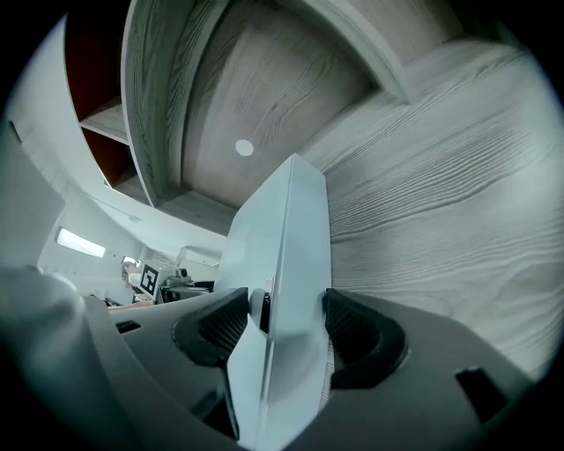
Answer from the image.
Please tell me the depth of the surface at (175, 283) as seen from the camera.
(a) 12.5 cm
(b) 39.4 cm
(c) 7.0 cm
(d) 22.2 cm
(d)
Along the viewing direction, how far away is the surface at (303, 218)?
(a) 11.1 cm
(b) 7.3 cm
(a)
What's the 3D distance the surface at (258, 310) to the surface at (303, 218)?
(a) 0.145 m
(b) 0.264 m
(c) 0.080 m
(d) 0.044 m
(c)
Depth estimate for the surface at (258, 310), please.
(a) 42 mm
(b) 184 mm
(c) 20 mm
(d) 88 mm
(d)
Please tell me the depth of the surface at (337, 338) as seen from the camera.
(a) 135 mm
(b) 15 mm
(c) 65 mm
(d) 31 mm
(c)
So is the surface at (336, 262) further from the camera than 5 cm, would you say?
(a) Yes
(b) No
(a)
